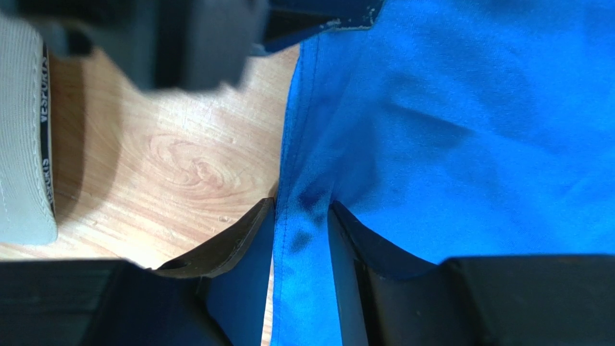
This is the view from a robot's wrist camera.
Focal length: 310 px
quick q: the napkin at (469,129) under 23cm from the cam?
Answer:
Yes.
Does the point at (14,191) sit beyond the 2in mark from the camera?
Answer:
Yes.
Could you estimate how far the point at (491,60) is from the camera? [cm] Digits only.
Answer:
11.6
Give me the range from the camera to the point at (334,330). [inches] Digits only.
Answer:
7.0
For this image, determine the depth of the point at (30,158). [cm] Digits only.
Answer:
11.4
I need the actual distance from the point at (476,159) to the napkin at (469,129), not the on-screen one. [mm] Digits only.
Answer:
15
